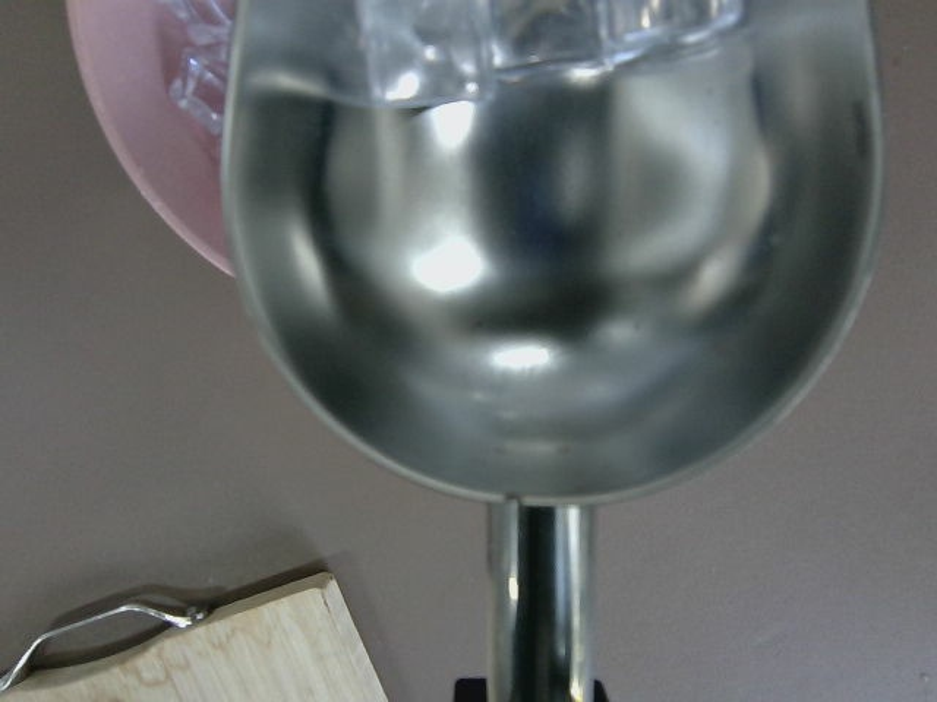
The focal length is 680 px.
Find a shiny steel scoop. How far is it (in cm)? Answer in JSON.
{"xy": [551, 291], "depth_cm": 14.1}
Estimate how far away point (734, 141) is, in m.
0.141
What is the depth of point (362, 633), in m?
0.314
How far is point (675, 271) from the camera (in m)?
0.142
